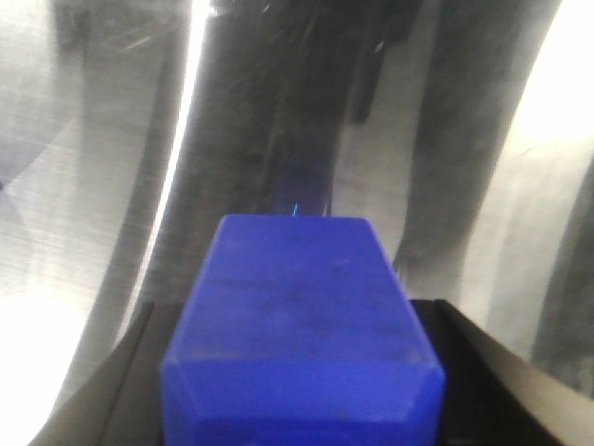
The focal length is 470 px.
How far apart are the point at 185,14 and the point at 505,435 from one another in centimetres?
20.5

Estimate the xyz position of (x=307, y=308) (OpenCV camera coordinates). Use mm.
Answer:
(2, 15, 84)

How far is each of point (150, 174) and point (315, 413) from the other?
0.180 metres

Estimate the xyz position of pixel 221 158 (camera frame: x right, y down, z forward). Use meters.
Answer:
(-0.036, -0.031, 0.222)

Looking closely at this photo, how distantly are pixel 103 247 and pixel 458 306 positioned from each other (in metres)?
0.173

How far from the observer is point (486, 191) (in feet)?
0.719

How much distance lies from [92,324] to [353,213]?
0.140m

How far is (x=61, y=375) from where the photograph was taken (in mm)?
240

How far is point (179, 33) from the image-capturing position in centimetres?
21.3

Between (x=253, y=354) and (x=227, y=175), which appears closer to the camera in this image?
(x=253, y=354)

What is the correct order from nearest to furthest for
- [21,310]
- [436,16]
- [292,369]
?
[292,369] → [436,16] → [21,310]

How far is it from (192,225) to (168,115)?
0.174 ft

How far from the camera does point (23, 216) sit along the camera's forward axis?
0.754 ft

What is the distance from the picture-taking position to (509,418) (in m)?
0.073

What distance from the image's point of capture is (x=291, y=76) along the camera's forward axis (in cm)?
21.5

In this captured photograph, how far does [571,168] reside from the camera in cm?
21.6

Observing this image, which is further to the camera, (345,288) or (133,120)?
(133,120)

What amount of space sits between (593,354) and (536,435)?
0.195 metres

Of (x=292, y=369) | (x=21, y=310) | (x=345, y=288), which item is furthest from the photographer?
(x=21, y=310)

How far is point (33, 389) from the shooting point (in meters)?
0.242

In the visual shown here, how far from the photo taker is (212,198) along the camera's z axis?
0.225 metres

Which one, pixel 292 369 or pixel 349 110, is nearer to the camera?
pixel 292 369

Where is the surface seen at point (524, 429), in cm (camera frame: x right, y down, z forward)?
(3.2, 2.9, 6.9)
